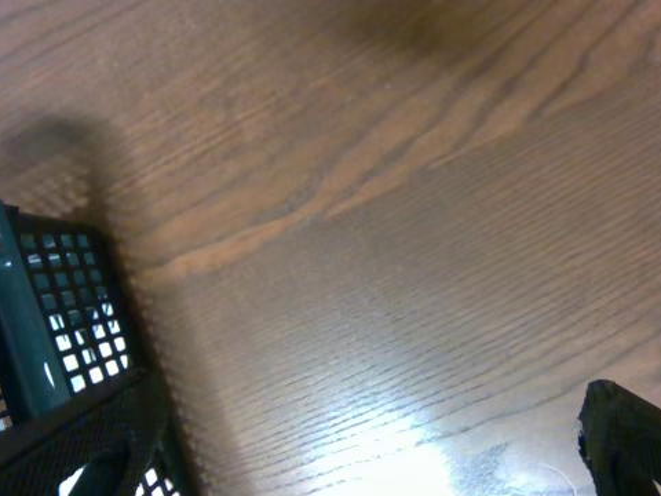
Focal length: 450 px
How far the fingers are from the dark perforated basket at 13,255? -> approx 24.2cm
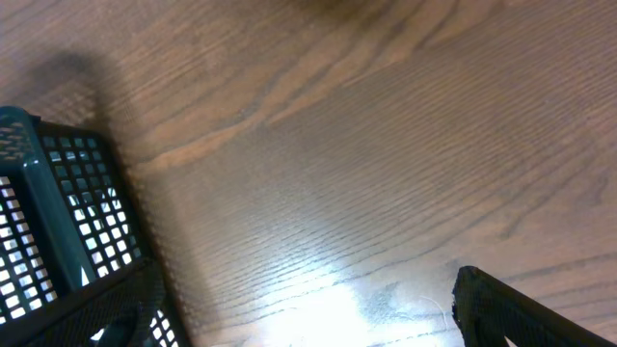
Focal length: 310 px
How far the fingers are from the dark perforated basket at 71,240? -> approx 21.9cm
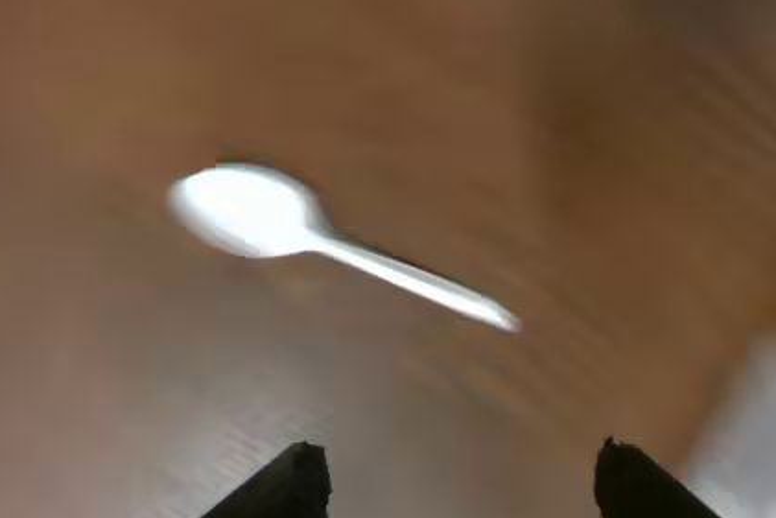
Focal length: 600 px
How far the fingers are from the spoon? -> approx 21.9cm
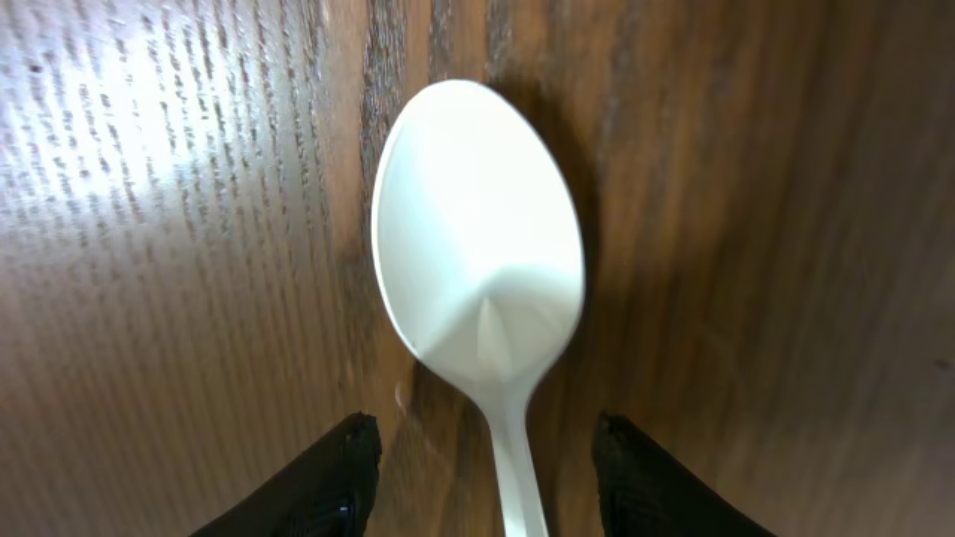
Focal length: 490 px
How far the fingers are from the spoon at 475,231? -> approx 4.1cm
